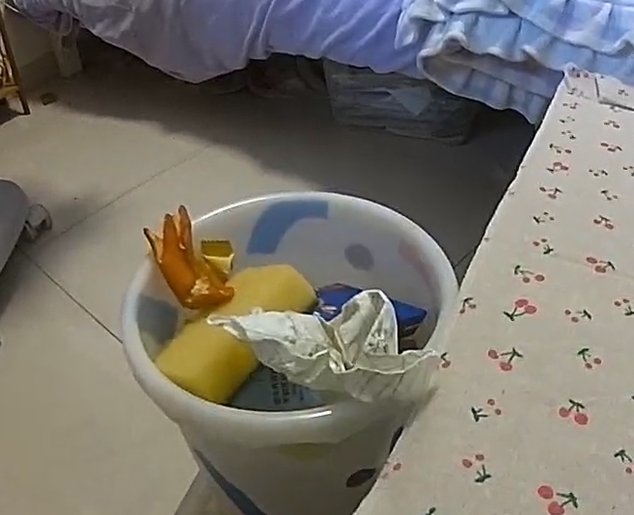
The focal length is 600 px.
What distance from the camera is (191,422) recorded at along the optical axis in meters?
0.266

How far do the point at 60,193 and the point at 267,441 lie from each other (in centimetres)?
99.8

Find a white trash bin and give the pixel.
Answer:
(287, 457)

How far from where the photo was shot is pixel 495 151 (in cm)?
104.7

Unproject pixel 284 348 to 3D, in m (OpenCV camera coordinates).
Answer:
(-0.015, 0.040, 0.260)

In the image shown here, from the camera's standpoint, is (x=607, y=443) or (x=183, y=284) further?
(x=183, y=284)

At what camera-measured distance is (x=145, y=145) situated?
1204 mm

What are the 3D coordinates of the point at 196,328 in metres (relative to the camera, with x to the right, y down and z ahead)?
(-0.067, 0.038, 0.322)

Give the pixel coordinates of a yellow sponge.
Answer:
(220, 342)

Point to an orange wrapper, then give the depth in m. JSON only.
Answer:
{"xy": [182, 259], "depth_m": 0.345}

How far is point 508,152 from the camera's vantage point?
3.422 feet

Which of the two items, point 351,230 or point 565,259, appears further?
point 351,230

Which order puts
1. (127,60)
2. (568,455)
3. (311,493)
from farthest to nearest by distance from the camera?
1. (127,60)
2. (311,493)
3. (568,455)

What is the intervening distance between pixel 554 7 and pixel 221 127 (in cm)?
81.2

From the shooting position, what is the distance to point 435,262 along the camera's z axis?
0.335 meters

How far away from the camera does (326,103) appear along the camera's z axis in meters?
1.255

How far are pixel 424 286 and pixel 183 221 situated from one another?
0.491 feet

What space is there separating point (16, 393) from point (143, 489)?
253 millimetres

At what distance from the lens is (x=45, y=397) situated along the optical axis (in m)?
0.684

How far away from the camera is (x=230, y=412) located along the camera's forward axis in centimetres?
26.2
